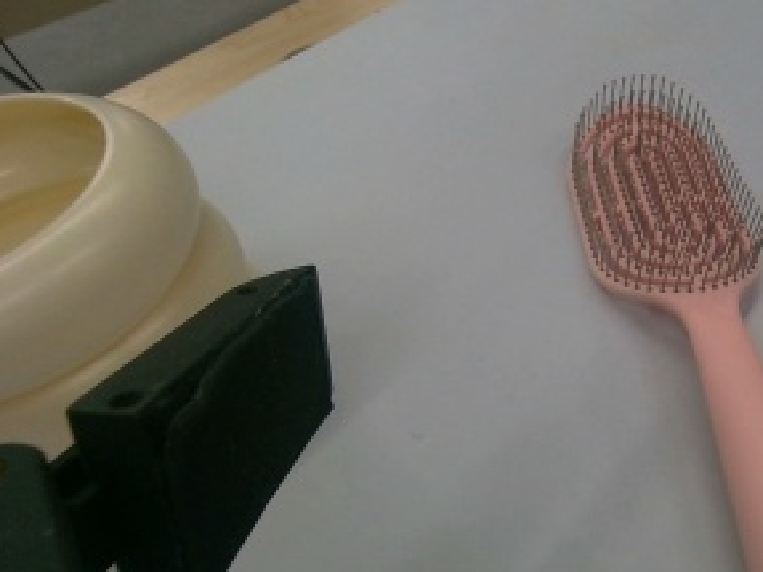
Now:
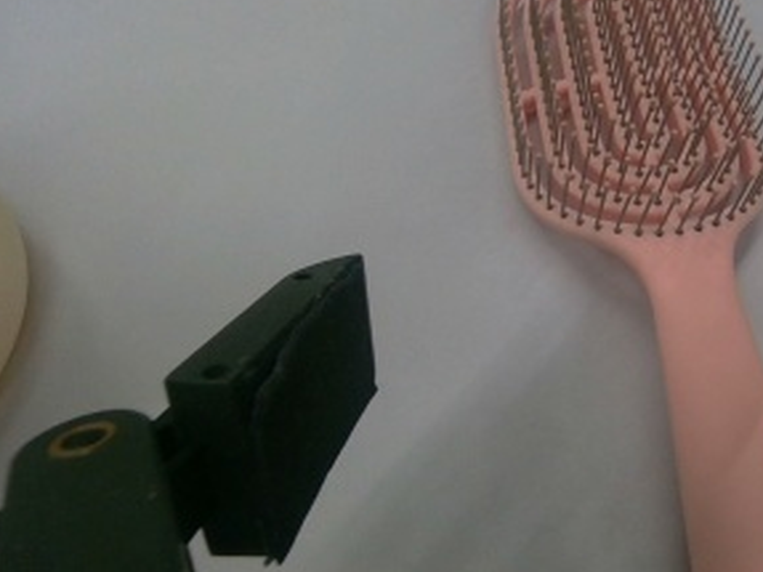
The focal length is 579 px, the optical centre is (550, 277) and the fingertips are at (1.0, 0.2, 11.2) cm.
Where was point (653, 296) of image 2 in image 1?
[689, 330]
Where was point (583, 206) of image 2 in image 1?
[639, 278]
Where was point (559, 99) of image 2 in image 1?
[616, 217]
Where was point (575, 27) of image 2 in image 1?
[623, 172]
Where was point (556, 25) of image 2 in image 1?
[610, 171]
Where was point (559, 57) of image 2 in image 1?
[614, 190]
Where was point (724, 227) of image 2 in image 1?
[732, 286]
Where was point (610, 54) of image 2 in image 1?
[648, 188]
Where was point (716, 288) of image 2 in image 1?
[730, 321]
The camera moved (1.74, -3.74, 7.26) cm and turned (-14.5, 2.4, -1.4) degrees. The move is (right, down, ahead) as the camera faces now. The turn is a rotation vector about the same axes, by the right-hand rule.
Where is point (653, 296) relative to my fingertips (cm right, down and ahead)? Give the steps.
In image 1: (689, 330)
Lens distortion: small
Corrected for the turn = (689, 330) rotated by (14.5, -2.4, 1.4) degrees = (665, 186)
Shift in y = 186 - 296 = -110 px
Pixels from centre = 186 - 277 = -91 px
Depth = (focal length * move down - pixels from centre * move ahead) / shift = (579 * (-3.74) - (-91) * 7.26) / (-110) = (-2165.46 - (-660.66)) / (-110) = -1504.8 / (-110) = 13.7 cm
Right of the camera = (x - centre x) * depth / focal length = (653 - 550) * 13.7 / 579 = 2.4 cm
Down from the camera = (y - centre y) * depth / focal length = (296 - 277) * 13.7 / 579 = 0.4 cm
From the fingertips = (right, down, depth) - fingertips = (2.4, 0.4, 13.7) - (1.0, 0.2, 11.2) = (1.4, 0.2, 2.5) cm
Would the fingertips close on that exact spot? no
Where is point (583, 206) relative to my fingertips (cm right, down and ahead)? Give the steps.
In image 1: (639, 278)
Lens distortion: small
Corrected for the turn = (639, 278) rotated by (14.5, -2.4, 1.4) degrees = (618, 131)
Shift in y = 131 - 206 = -75 px
Pixels from centre = 131 - 277 = -146 px
Depth = (focal length * move down - pixels from centre * move ahead) / shift = (579 * (-3.74) - (-146) * 7.26) / (-75) = (-2165.46 - (-1059.96)) / (-75) = -1105.5 / (-75) = 14.7 cm
Right of the camera = (x - centre x) * depth / focal length = (583 - 550) * 14.7 / 579 = 0.8 cm
Down from the camera = (y - centre y) * depth / focal length = (206 - 277) * 14.7 / 579 = -1.8 cm
From the fingertips = (right, down, depth) - fingertips = (0.8, -1.8, 14.7) - (1.0, 0.2, 11.2) = (-0.2, -2.0, 3.5) cm
Would the fingertips close on that exact spot? no
